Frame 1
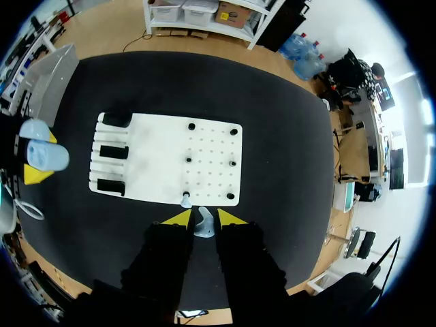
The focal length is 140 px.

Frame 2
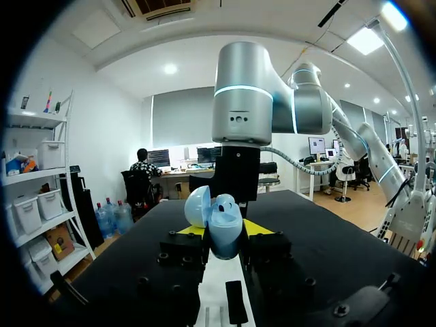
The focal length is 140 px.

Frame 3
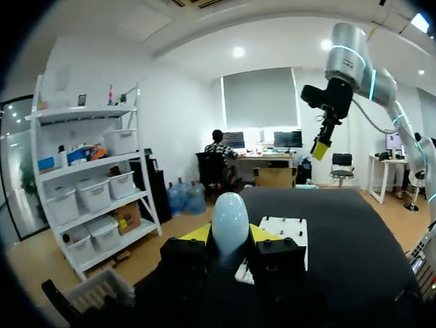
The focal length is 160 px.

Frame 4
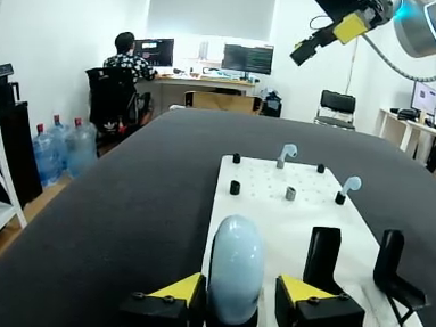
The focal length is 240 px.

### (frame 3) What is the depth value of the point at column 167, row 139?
Approx. 231.3 cm

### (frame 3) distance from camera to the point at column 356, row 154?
Approx. 205.0 cm

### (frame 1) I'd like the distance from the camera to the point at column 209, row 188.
Approx. 25.5 cm

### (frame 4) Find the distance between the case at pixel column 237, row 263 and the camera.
Approx. 8.8 cm

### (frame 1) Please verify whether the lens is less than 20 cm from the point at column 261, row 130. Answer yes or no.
No

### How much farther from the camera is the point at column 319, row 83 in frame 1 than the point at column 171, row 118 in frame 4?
87.9 cm

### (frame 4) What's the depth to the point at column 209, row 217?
Approx. 22.4 cm

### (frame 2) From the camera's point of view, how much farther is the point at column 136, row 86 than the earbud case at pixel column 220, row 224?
Approx. 202.7 cm

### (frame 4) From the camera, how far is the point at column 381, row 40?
Approx. 212.4 cm

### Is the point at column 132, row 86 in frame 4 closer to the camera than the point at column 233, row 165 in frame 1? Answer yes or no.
No

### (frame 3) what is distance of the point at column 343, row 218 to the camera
Approx. 40.1 cm

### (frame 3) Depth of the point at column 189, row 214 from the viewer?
Approx. 212.8 cm

